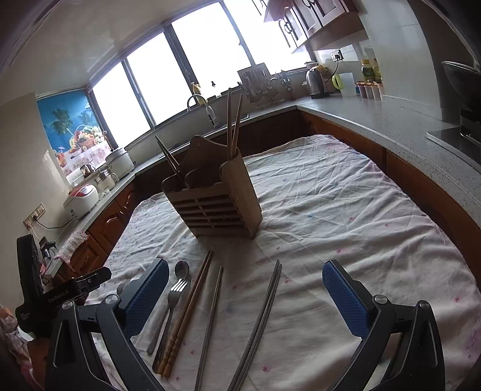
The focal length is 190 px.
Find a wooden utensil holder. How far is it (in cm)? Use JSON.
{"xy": [219, 204], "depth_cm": 29.3}
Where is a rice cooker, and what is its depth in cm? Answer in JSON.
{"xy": [119, 162], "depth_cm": 154.0}
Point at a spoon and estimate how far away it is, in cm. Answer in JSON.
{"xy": [181, 269], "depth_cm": 30.4}
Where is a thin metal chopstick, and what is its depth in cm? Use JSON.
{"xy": [221, 270], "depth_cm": 28.2}
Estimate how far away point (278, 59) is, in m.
1.445
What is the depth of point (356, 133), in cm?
48.0
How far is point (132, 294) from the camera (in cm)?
7.3
